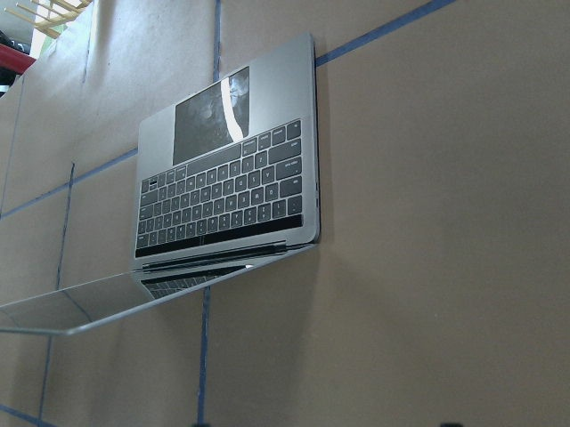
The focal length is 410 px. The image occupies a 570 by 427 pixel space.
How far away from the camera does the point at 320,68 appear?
39.4 cm

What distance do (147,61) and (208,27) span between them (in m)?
0.149

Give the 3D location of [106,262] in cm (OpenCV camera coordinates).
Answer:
(-26.1, 7.4, 59.8)

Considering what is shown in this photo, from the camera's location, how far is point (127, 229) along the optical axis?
1.890 ft

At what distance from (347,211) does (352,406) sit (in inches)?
5.93

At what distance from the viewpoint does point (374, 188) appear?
1.084 ft

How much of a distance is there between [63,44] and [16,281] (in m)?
0.527

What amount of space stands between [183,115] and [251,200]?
0.185 metres

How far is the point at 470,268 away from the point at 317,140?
17.5 centimetres

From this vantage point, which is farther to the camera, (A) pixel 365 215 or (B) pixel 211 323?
(B) pixel 211 323

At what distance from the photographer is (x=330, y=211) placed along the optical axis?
35.4 cm

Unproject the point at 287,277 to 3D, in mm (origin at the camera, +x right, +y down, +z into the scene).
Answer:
(1, 59, 371)

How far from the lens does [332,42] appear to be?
1.282 feet

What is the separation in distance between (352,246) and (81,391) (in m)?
0.472

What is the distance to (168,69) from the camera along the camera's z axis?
58.7 centimetres

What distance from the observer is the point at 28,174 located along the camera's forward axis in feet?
2.989

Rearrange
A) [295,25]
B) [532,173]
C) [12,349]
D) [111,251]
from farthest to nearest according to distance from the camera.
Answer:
[12,349] → [111,251] → [295,25] → [532,173]

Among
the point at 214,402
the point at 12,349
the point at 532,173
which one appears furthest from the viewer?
the point at 12,349

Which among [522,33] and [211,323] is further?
[211,323]

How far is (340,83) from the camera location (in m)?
0.374

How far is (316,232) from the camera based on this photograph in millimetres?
350

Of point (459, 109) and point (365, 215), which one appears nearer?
point (459, 109)

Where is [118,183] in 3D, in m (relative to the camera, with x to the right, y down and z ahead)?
(-0.252, -0.043, 0.621)
